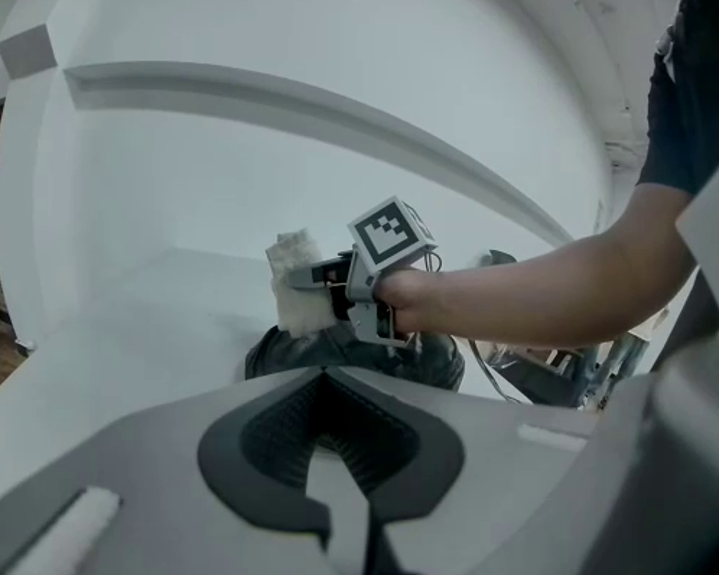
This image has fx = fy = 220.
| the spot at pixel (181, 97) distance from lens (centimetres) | 49.9 |
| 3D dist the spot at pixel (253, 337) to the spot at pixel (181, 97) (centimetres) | 99.0 |
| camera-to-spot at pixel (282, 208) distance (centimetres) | 86.7 |
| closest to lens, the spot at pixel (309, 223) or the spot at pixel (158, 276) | spot at pixel (158, 276) |
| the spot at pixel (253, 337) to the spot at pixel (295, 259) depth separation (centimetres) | 12.1 |
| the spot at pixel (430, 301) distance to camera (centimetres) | 23.2 |
